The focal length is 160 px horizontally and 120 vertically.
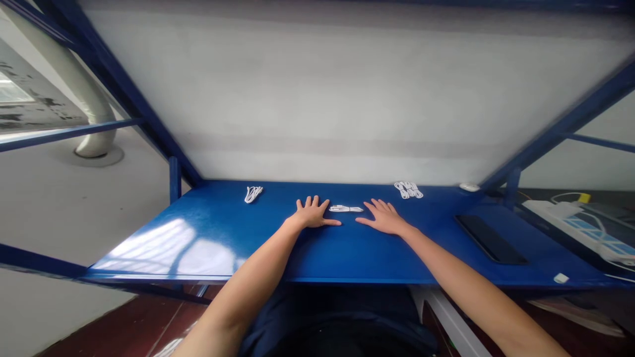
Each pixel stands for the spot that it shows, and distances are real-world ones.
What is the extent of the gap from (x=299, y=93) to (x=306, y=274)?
53.8 centimetres

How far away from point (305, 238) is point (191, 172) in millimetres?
524

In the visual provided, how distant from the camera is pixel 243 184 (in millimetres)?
598

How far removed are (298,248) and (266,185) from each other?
32.9 cm

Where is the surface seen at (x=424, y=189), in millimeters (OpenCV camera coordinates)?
(414, 57, 650)

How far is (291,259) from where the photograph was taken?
1.118ft

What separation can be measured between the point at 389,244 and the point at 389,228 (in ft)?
0.170

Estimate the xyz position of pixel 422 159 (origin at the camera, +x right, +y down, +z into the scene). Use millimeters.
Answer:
(347, -88, 555)

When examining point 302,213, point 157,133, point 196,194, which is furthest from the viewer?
point 196,194

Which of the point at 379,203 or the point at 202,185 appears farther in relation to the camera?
the point at 202,185

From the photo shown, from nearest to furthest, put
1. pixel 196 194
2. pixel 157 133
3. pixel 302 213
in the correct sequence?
pixel 302 213 < pixel 157 133 < pixel 196 194

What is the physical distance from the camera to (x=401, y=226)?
0.423 metres

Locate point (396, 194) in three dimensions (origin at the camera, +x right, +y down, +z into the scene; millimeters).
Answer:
(272, 76, 587)

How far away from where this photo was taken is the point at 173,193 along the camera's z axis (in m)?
0.562

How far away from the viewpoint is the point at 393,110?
0.442m

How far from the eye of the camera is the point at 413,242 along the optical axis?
0.377 m

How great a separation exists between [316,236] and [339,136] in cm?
37.1

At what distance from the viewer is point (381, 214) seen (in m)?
0.467

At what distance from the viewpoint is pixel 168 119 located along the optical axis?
46.7cm

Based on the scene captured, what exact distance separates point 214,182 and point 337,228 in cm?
51.8

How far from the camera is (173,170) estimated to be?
552 millimetres

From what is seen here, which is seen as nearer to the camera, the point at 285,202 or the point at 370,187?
the point at 285,202
